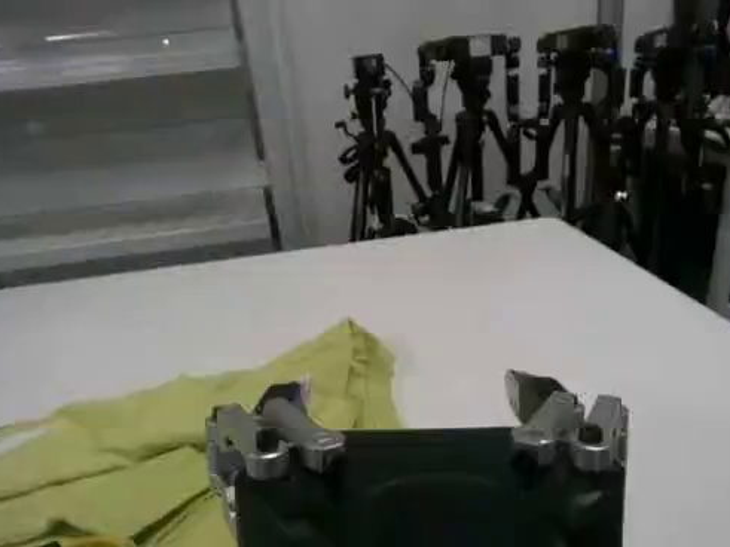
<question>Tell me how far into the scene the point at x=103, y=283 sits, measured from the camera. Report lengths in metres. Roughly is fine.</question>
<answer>Approximately 0.69 m.</answer>
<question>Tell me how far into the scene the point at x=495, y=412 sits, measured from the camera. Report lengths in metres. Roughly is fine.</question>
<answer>Approximately 0.34 m.</answer>
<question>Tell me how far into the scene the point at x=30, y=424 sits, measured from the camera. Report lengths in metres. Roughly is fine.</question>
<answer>Approximately 0.39 m.</answer>
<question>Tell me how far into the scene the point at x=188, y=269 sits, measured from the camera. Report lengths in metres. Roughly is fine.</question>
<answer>Approximately 0.70 m.</answer>
